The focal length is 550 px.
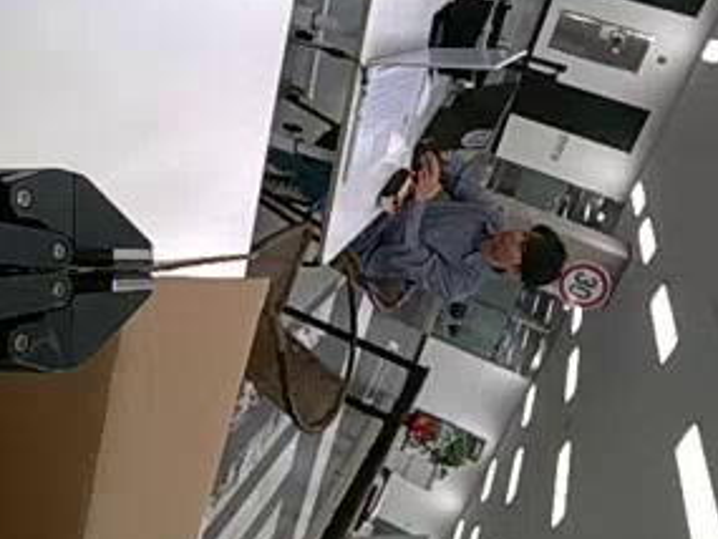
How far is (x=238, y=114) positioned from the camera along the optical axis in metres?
0.48

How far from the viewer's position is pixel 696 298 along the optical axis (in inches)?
186.18

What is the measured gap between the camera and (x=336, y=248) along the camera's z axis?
4.196 ft

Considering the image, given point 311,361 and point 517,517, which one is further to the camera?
point 517,517

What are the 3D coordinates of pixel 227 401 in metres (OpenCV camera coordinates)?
(-0.078, 0.079, 0.326)

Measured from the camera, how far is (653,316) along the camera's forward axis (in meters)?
5.68

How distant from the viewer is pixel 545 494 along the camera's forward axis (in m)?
6.93

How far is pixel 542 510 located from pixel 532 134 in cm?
673.5

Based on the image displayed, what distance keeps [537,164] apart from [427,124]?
9598mm

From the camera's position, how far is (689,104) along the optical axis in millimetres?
8294

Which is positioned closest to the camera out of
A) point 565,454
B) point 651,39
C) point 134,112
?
point 134,112

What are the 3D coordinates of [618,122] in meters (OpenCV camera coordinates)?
(4.648, -2.645, 9.621)

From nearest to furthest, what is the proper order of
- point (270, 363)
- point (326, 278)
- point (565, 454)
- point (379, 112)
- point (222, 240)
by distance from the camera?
point (222, 240) < point (379, 112) < point (270, 363) < point (326, 278) < point (565, 454)

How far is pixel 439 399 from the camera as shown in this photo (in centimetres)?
1151.2

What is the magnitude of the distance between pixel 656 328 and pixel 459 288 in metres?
4.29

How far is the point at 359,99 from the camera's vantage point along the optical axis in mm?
1015

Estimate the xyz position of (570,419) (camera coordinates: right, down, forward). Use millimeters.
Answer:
(2868, 2034, 7300)

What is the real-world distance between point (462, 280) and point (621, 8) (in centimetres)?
926.8

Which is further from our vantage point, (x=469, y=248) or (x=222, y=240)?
(x=469, y=248)

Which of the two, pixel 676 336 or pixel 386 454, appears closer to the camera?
pixel 386 454

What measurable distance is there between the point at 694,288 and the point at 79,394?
18.400 ft

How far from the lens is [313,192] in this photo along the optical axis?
187.3 centimetres

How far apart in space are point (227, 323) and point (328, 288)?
12.254ft
